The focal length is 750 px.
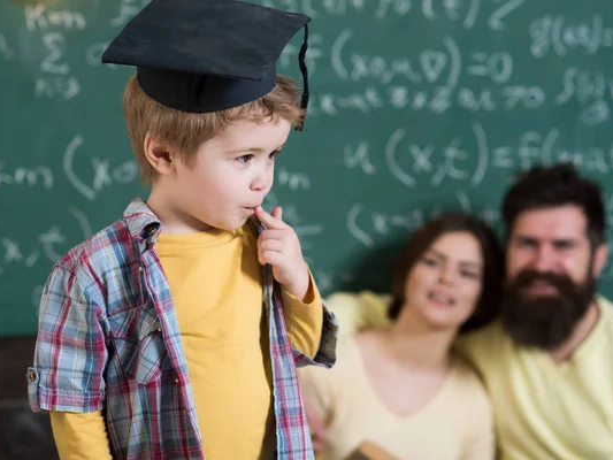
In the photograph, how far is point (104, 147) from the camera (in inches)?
79.9

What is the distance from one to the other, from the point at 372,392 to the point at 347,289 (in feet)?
1.21

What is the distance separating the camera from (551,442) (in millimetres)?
1962

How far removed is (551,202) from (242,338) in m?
1.19

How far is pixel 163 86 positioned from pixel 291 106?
176 millimetres

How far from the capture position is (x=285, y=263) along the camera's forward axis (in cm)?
110

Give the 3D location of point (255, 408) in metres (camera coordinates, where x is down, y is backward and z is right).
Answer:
(0.27, -1.14, -0.08)

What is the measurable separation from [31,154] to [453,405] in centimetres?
132

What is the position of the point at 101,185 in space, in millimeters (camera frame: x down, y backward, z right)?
(-121, -2056, -560)

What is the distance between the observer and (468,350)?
213 cm

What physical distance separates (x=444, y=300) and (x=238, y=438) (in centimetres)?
100

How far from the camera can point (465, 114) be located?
2195 mm

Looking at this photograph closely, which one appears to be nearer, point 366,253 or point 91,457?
point 91,457

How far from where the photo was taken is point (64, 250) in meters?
2.08

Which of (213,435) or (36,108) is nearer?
(213,435)

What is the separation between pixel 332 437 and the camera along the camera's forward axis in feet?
6.48

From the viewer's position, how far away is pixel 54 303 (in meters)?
1.06

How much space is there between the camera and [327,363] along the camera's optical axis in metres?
1.24

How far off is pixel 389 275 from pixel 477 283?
0.32 metres

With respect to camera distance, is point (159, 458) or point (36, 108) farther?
point (36, 108)

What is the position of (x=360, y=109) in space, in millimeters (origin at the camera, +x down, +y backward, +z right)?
(-344, -2140, 155)
